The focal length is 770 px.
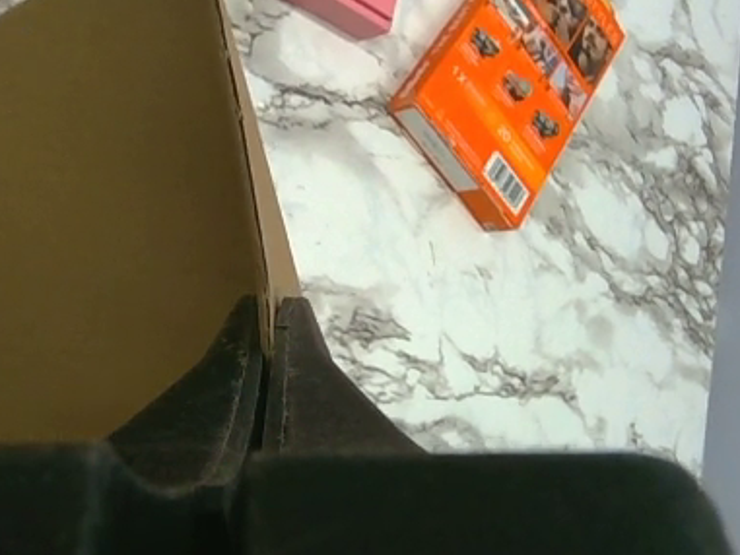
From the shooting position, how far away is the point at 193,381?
100mm

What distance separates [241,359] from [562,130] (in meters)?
0.386

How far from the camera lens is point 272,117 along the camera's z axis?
36.2 cm

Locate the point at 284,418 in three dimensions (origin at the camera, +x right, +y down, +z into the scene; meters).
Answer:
(-0.010, 0.016, 0.088)

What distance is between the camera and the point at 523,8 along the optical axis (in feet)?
1.446

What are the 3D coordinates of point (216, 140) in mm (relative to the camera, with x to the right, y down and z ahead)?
(-32, -29, 157)

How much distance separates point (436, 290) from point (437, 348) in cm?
3.2

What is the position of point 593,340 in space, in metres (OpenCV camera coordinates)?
(0.143, 0.040, 0.509)

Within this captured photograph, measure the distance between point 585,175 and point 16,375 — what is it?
0.398 m

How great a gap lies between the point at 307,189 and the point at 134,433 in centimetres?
29.7

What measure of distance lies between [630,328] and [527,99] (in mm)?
186

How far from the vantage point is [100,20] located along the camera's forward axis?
168 millimetres

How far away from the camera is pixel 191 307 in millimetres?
168

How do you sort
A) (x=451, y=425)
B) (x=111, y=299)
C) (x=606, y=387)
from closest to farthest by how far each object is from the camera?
1. (x=111, y=299)
2. (x=451, y=425)
3. (x=606, y=387)

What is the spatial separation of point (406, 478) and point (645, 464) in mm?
11

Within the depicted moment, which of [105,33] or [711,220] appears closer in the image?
[105,33]

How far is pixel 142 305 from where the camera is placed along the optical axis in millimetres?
176

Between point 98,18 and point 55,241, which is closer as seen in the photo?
point 98,18

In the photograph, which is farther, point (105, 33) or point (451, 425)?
point (451, 425)

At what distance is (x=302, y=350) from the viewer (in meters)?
0.114

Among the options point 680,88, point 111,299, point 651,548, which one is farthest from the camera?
point 680,88

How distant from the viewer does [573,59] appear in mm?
468

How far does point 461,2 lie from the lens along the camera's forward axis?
1.461 feet
